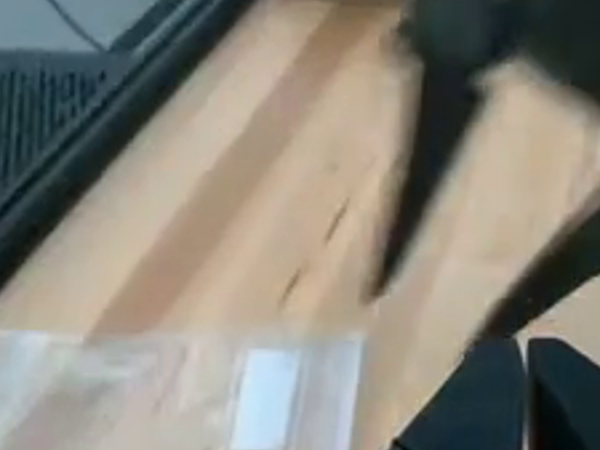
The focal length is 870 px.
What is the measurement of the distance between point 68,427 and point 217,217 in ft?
0.39

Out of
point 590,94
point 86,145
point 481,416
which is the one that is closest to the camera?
point 481,416

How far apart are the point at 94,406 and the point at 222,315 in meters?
0.06

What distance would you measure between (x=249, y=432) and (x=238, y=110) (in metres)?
0.21

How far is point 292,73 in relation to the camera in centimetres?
49.4

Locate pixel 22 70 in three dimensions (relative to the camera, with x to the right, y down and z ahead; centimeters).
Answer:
(-24.9, -14.2, 84.8)

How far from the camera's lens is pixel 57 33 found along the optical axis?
223.8 cm

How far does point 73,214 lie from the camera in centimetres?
43.0

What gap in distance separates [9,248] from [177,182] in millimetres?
80

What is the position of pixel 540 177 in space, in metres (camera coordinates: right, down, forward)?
(0.112, -0.023, 0.392)

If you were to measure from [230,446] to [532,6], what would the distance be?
19.1cm

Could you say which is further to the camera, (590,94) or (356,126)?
(356,126)

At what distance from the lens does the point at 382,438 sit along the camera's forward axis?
0.30m

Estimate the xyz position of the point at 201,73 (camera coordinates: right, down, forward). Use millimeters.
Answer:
(-53, -86, 508)

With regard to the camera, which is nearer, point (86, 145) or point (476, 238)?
point (476, 238)

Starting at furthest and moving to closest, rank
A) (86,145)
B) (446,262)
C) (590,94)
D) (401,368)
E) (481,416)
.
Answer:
(86,145) > (446,262) > (401,368) > (590,94) > (481,416)

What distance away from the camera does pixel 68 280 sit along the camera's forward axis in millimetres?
396

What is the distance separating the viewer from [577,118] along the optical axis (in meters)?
0.42

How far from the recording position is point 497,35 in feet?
0.70

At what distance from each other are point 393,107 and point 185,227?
0.412ft

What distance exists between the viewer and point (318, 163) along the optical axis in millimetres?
427

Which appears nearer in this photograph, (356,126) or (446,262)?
(446,262)

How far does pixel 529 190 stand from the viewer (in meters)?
0.39
